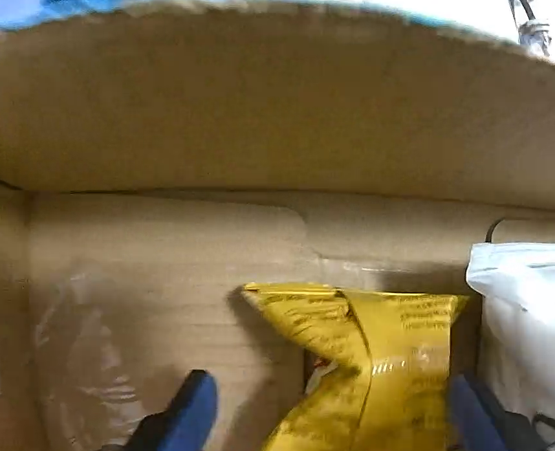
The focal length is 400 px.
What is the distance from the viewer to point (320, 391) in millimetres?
114

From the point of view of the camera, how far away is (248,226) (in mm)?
158

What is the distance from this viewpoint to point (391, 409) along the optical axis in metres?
0.11

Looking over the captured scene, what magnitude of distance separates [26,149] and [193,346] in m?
0.10

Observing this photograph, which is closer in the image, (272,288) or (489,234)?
(272,288)

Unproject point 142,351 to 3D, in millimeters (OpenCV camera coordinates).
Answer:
(-58, 51, 154)

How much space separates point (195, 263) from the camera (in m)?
0.16

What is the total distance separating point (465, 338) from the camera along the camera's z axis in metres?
0.15

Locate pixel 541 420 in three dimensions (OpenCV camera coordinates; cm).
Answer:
(8.8, 6.5, 10.0)

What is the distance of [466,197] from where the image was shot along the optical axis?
0.16 metres

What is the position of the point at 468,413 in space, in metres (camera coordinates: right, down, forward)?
(0.052, 0.051, 0.091)

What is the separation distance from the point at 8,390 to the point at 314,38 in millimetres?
165

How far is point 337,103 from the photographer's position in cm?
8.8

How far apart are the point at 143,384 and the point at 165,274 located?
48 mm

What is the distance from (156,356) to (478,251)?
0.13 meters

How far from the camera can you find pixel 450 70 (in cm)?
7.0

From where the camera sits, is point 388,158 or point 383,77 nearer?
point 383,77

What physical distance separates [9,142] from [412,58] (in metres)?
0.11

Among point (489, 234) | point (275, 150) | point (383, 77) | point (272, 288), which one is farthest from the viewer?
point (489, 234)

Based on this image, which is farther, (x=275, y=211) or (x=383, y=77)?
(x=275, y=211)

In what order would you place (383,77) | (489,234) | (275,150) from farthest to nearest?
(489,234) → (275,150) → (383,77)

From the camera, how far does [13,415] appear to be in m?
0.13

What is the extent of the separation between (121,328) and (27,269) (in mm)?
52
